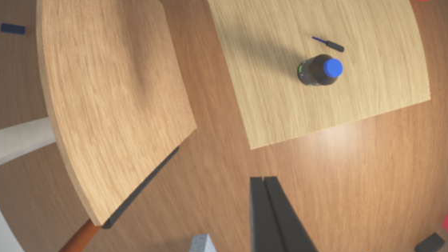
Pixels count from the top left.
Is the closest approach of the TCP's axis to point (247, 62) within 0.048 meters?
No
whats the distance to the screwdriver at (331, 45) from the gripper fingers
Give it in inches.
That's about 16.4 inches.
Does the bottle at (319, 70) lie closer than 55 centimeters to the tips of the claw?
Yes
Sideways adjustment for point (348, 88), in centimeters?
Estimate: 24.8 centimeters to the right.
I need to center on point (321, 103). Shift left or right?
I'd say right.
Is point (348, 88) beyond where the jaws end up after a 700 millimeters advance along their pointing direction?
No
